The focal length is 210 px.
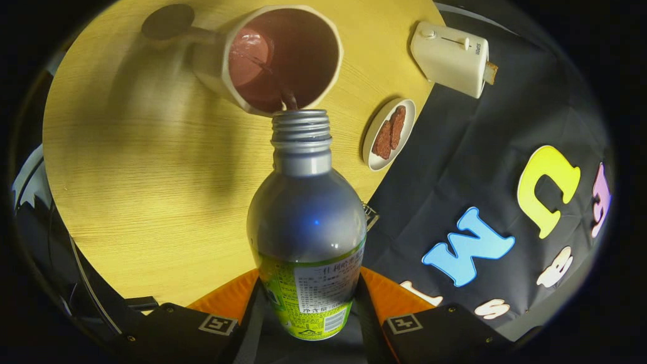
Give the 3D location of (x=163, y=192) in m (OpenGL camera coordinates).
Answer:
(-0.186, -0.012, -0.187)

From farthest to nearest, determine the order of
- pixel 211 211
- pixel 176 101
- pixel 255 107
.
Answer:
pixel 211 211
pixel 176 101
pixel 255 107

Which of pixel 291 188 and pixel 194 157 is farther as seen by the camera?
pixel 194 157

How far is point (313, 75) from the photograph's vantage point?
133mm

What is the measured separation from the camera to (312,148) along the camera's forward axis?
0.084m

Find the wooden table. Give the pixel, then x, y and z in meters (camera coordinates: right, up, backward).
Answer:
(145,192), at (-0.202, -0.012, -0.169)

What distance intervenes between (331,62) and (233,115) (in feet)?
0.447

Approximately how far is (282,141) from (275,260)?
6.0 centimetres

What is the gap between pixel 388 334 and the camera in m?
0.059

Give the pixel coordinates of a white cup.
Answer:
(277,57)

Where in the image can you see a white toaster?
(452, 57)

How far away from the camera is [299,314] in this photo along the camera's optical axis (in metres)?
0.100

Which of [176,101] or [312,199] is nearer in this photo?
[312,199]

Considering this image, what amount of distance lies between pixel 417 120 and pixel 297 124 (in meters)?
0.755

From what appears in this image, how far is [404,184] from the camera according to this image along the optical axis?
74.9cm

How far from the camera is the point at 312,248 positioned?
8.1 cm

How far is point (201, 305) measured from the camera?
0.075m

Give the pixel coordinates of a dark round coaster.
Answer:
(167, 21)

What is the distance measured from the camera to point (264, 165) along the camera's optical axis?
0.274 meters

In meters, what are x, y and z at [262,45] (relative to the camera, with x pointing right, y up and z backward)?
(-0.058, 0.154, -0.151)

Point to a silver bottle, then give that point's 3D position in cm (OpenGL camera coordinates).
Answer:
[307, 218], at (-0.6, -1.7, -8.1)

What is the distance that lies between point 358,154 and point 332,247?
37.1 centimetres
